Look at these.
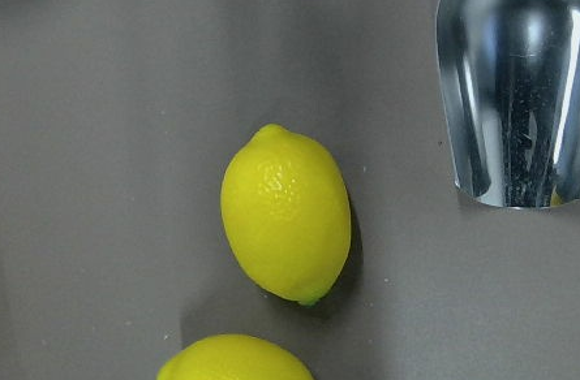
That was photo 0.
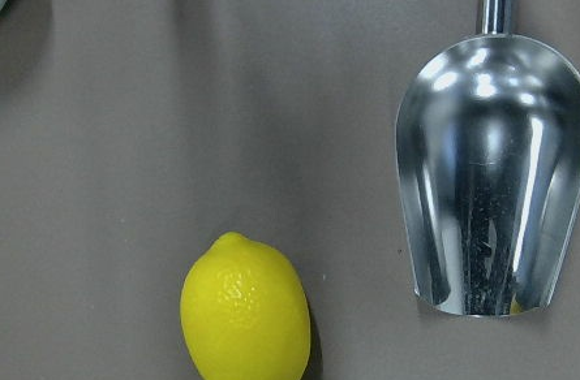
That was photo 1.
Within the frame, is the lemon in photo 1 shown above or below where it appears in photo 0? Below.
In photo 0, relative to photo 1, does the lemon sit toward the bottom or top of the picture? Top.
